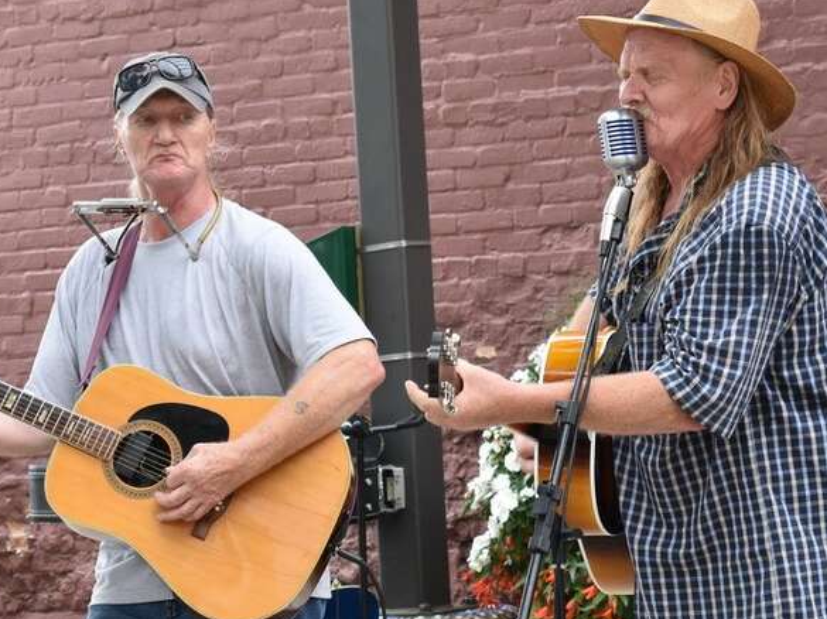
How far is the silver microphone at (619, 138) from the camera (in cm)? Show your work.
Edges: (622, 107), (622, 176)
Physical size across the line of sight ≈ 11.4 cm
Size in the image = 176 − 107 = 69 px
Focal length ≈ 1980 px
Distance = focal length × physical size ÷ size in the image = 1980 × 11.4 ÷ 69 = 327.1 cm
